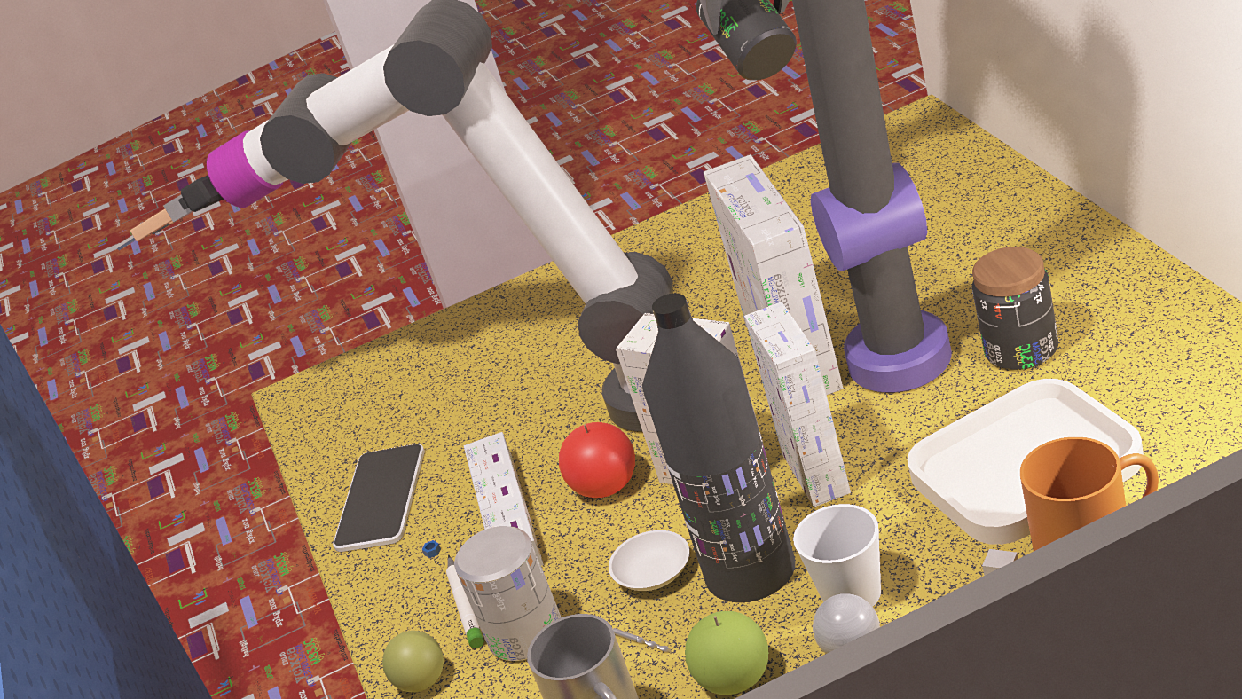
the depth at the marker located at [464, 608] (meters)? Roughly is fine. Digits only. -> 1.7
What distance separates the box located at [499, 486] from the camera (meters)? Roughly is fine. Digits only. -> 1.8
Say the depth of the jar located at [1014, 308]. Give it in meters. Roughly is fine. Digits only. -> 1.7
hey which is further back, point [209, 460] or point [660, 696] -> point [209, 460]
Compare point [263, 382] with point [993, 225]: which one is closer to the camera? -> point [993, 225]
Of point [112, 36] and point [404, 129], which lies nearer to the camera? -> point [404, 129]
